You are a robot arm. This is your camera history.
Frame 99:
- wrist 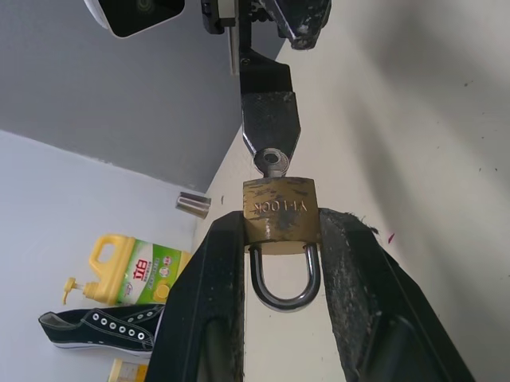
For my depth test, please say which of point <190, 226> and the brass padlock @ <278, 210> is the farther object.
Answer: Point <190, 226>.
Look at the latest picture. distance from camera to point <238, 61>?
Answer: 147 millimeters.
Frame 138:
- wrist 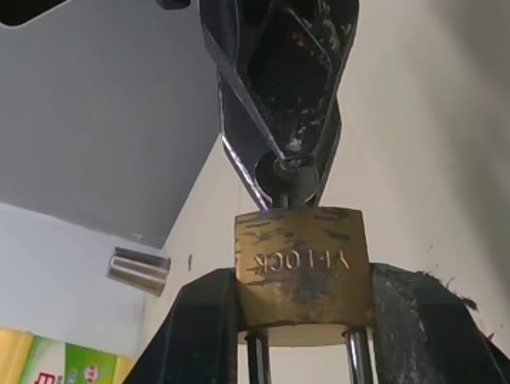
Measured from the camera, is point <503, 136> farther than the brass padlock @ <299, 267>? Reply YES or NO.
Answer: YES.
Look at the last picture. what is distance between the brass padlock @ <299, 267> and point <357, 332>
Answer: 16 millimeters.
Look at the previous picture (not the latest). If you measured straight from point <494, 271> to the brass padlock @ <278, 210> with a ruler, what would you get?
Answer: 95 millimeters.
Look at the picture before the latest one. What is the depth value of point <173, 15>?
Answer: 156 millimeters.
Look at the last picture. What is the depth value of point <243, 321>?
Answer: 96 millimeters.
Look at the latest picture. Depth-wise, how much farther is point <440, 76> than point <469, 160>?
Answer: 39 millimeters.
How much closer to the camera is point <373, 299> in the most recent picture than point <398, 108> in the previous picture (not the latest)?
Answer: 111 millimeters.
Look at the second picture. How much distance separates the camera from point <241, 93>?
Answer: 107 millimeters.
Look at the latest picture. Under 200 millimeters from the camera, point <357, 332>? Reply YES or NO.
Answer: YES.
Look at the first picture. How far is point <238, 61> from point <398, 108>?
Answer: 121 millimeters.
